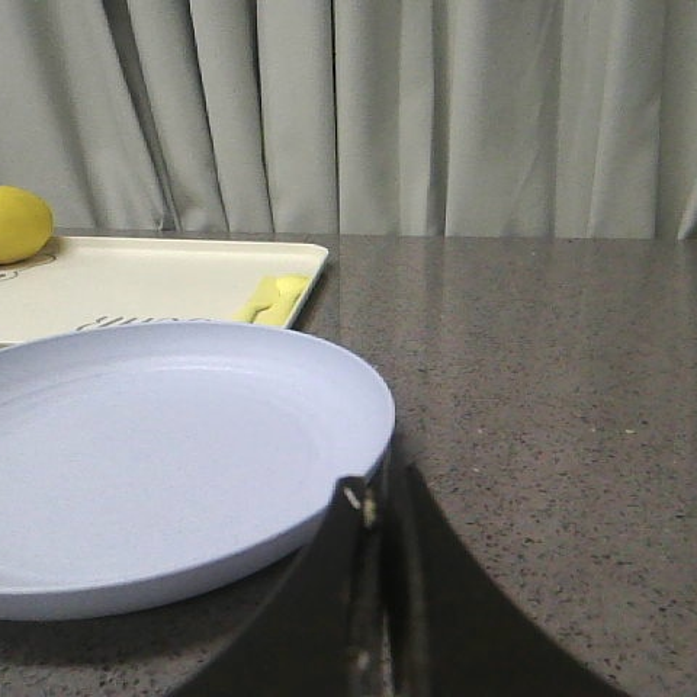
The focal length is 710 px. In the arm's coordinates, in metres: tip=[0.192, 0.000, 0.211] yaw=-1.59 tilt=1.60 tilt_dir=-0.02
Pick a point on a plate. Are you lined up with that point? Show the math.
Plate: at (127, 465)
Going straight down, the gripper lands: below the picture
Error right in the picture ≈ -0.116 m
Error up in the picture ≈ 0.184 m
Picture right, in the arm's axes = (cos(yaw), sin(yaw)) = (cos(-1.59), sin(-1.59)) = (-0.019, -1.000)
Picture up, in the arm's axes = (-sin(yaw), cos(yaw)) = (1.000, -0.019)
Move = error right · picture right + error up · picture up = -0.116 · (-0.019, -1.000) + 0.184 · (1.000, -0.019) = (0.186, 0.113) m
Goal = tip + move = (0.192, 0.000) + (0.186, 0.113) = (0.378, 0.113) m
Length of the move = √(0.186² + 0.113²) = 0.218 m
Lined up (within 0.02 m)? 0.218 ≥ 0.02, so no
